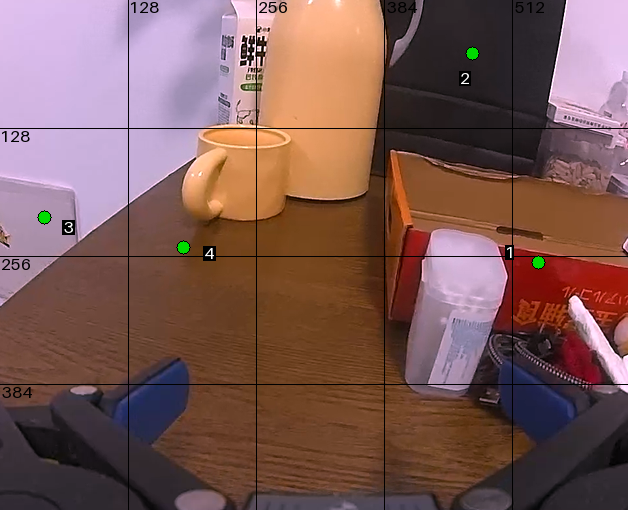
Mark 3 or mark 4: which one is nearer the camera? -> Mark 4
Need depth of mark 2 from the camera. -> Approximately 588 mm
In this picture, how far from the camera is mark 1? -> Approximately 303 mm
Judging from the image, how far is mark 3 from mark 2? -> Approximately 898 mm
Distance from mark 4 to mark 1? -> Approximately 290 mm
